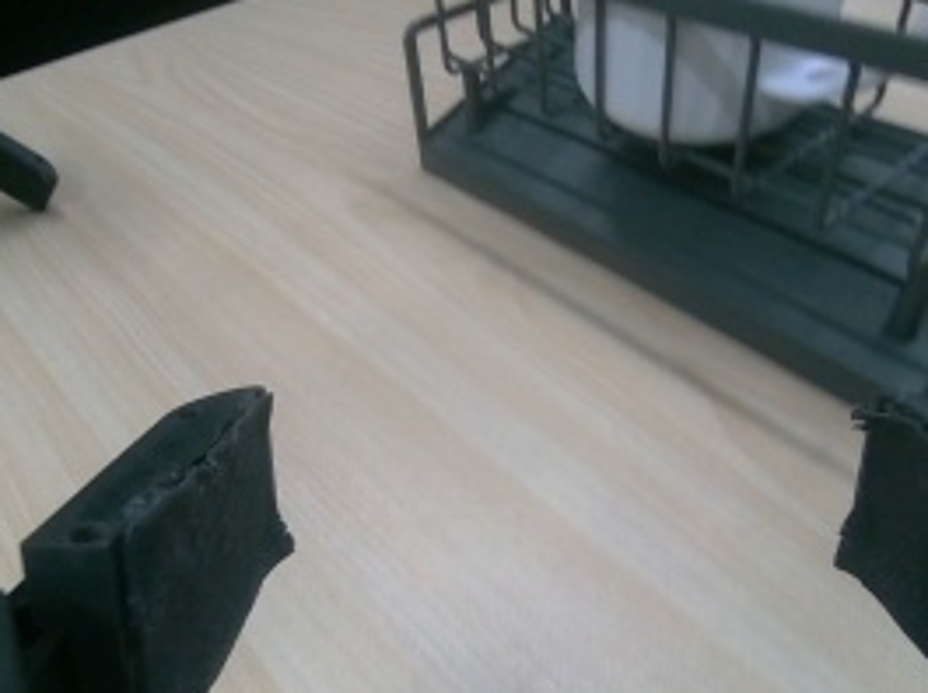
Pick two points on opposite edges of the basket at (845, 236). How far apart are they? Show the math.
True size ≈ 10.3 cm
Edge pixels: (819, 15), (819, 383)
Size in pixels = 383 - 15 = 368 px
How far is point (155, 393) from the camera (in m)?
0.25
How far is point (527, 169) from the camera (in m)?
0.30
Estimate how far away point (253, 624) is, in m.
0.19
